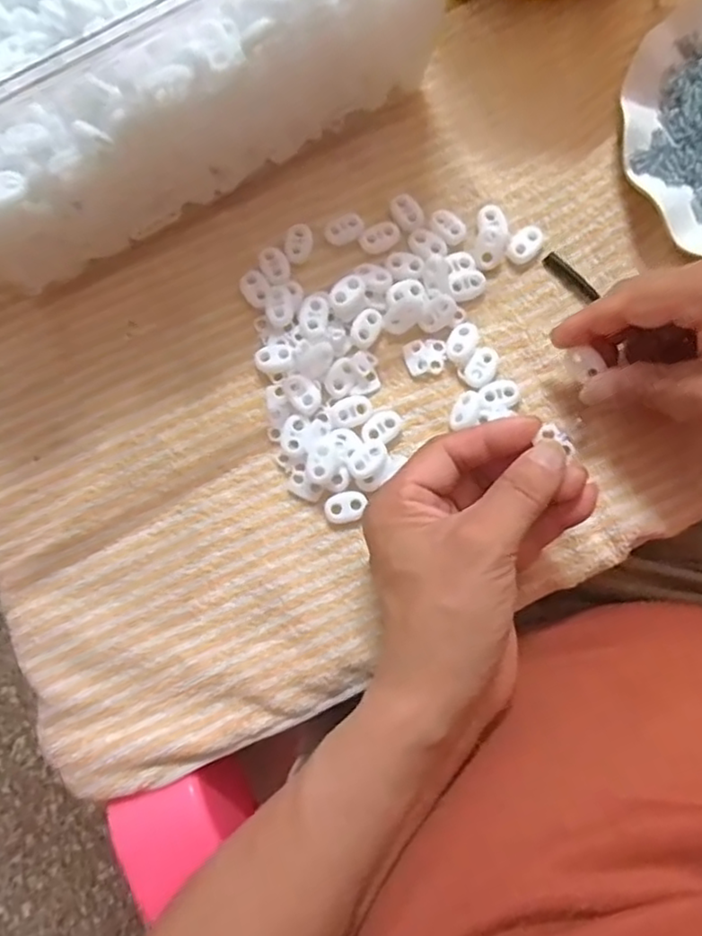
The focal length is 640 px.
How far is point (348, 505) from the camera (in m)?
0.32
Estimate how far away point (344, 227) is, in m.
0.35
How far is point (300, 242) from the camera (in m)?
0.35
